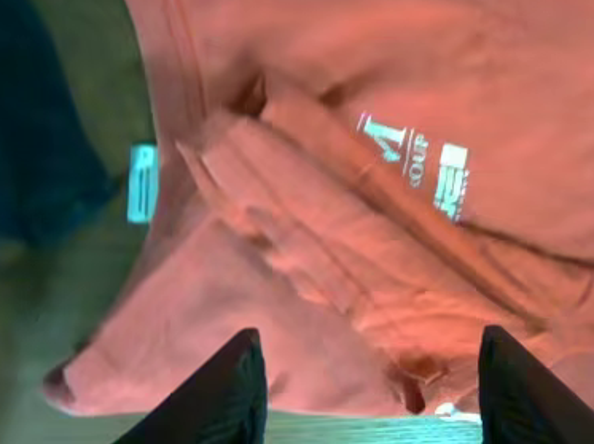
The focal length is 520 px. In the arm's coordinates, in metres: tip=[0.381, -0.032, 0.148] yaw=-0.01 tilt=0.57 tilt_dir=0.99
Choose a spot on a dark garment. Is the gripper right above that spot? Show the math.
Dark garment: at (3, 177)
Going straight down, the gripper lands at: (266, 250)
Error right in the image: about -0.097 m
Error up in the image: about 0.032 m
Image right, in the arm's axes = (cos(yaw), sin(yaw)) = (cos(-0.01), sin(-0.01)) = (1.000, -0.010)
Image up, in the arm's axes = (-sin(yaw), cos(yaw)) = (0.010, 1.000)
Move = error right * image right + error up * image up = -0.097 * (1.000, -0.010) + 0.032 * (0.010, 1.000) = (-0.097, 0.033) m
Goal = tip + move = (0.381, -0.032) + (-0.097, 0.033) = (0.284, 0.001) m
Distance to move = sqrt((-0.097)^2 + 0.033^2) = 0.102 m
Lined up (within 0.02 m)? 0.102 >= 0.02, so no
